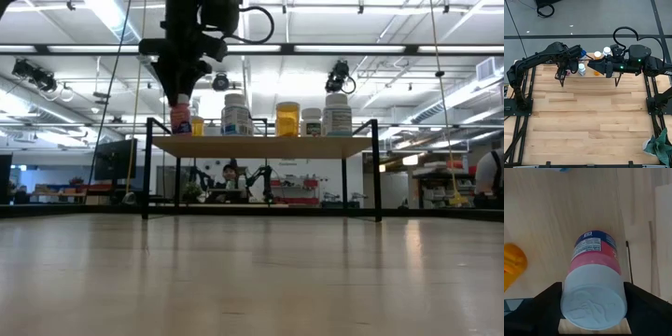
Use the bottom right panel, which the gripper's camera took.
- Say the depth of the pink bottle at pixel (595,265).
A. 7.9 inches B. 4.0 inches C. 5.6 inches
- B
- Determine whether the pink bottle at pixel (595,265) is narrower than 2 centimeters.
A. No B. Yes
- A
